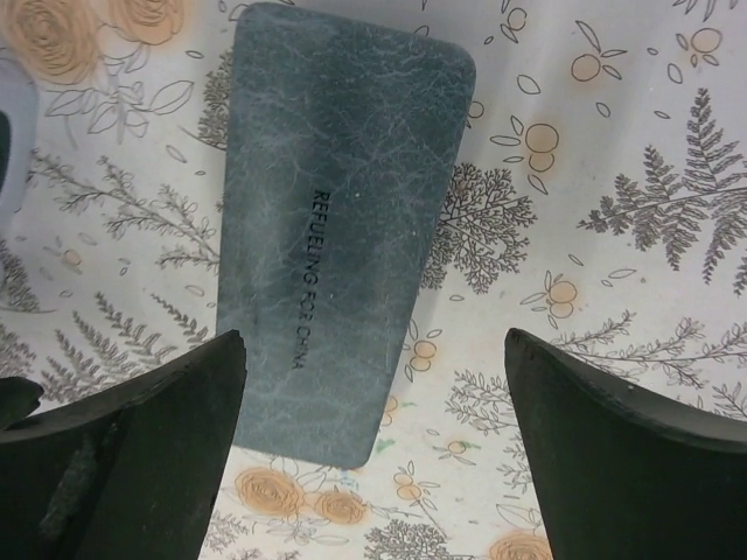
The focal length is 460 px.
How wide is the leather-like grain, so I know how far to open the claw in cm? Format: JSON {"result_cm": 6.4}
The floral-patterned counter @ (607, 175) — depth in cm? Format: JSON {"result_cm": 15.6}
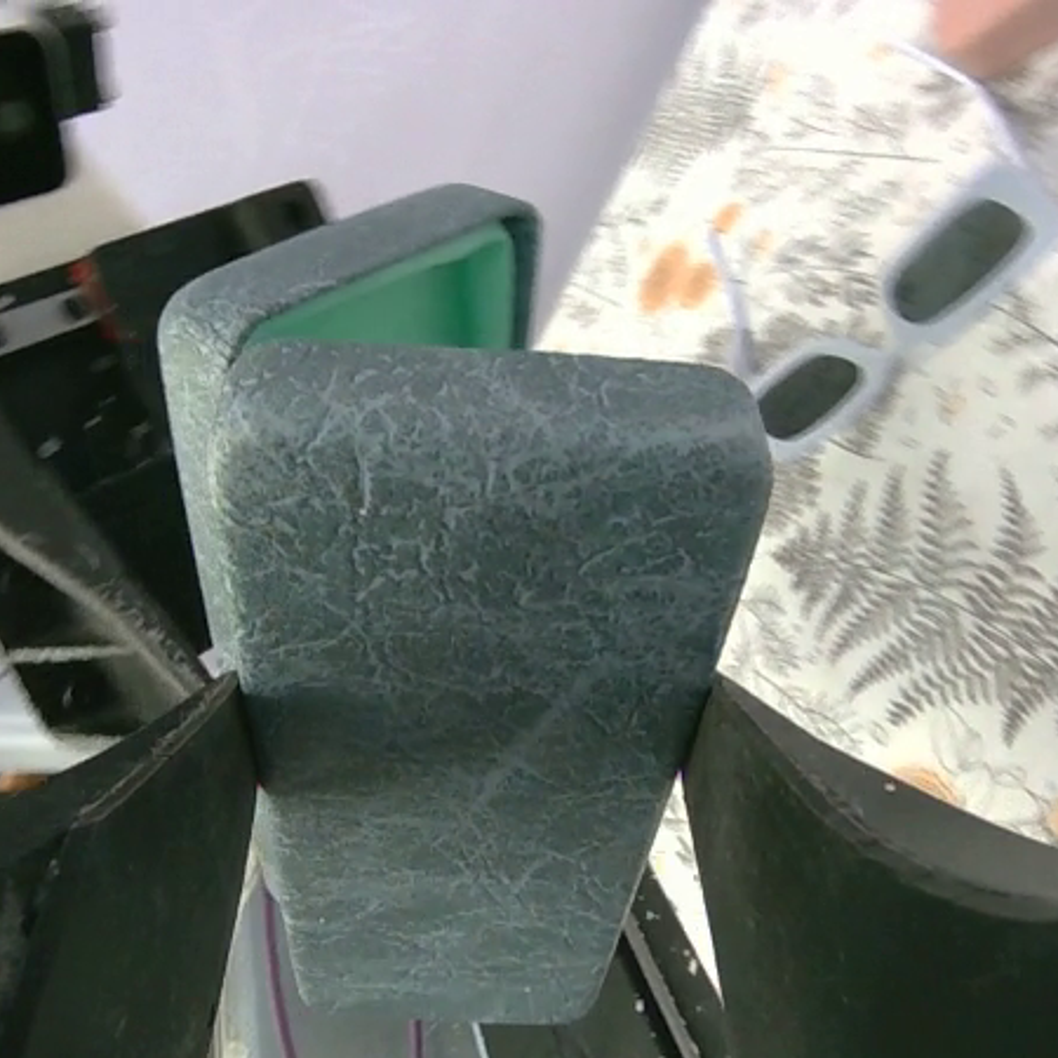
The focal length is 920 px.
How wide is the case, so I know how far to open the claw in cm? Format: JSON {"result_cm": 6.9}
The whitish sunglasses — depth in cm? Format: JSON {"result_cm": 34.2}
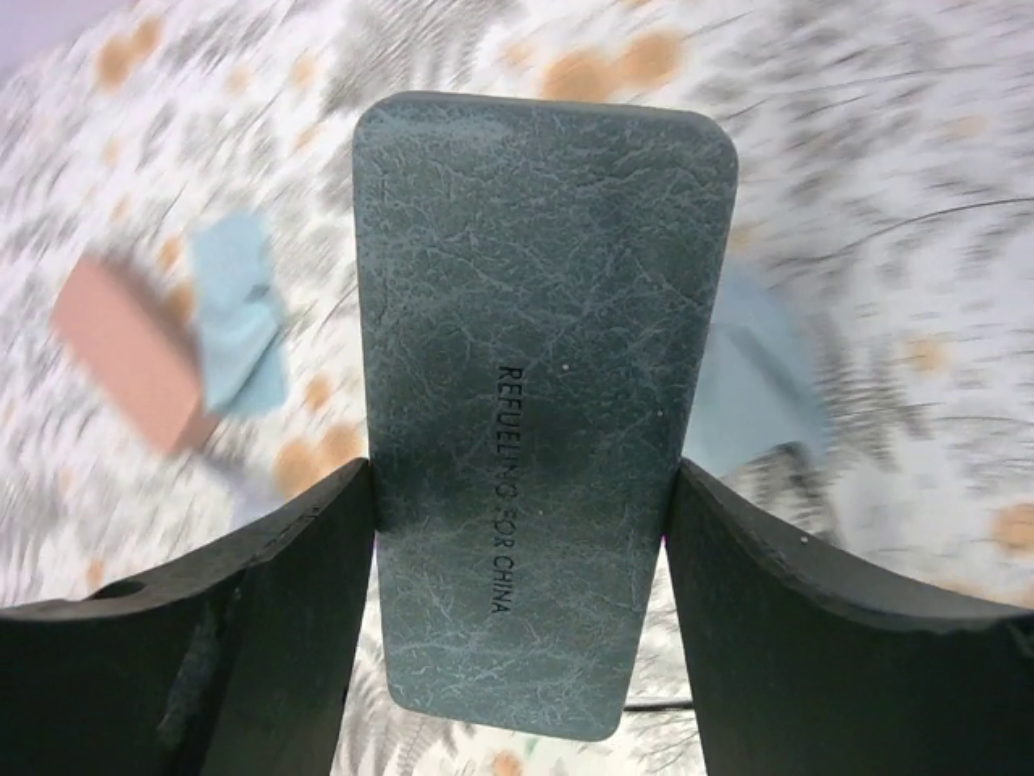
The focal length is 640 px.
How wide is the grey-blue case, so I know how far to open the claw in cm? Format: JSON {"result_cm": 6.4}
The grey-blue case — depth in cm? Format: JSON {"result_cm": 11.3}
